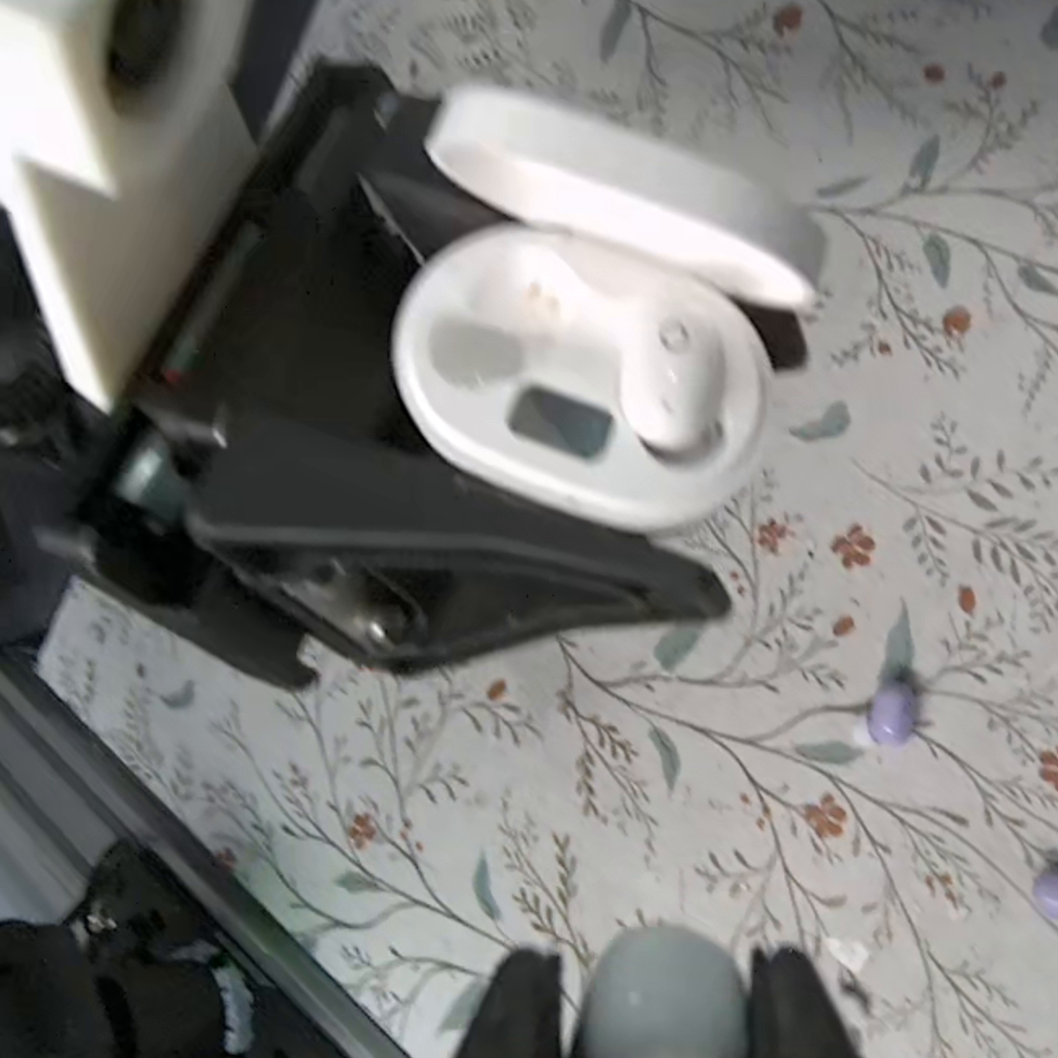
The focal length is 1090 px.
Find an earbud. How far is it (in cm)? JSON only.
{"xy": [673, 344], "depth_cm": 16.1}
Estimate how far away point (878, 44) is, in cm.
48.3
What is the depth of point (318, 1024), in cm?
50.4
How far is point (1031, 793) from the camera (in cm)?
38.2
